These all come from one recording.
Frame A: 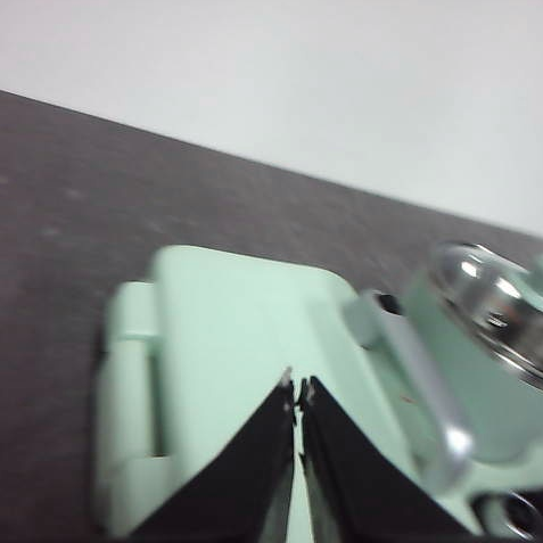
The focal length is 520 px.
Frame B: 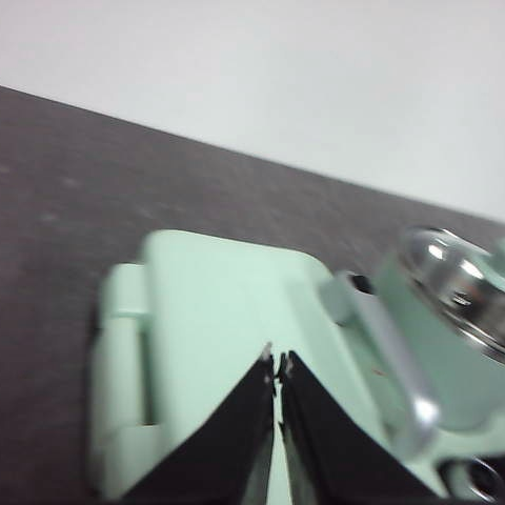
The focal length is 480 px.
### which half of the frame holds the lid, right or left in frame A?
right

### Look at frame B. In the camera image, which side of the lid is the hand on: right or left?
left

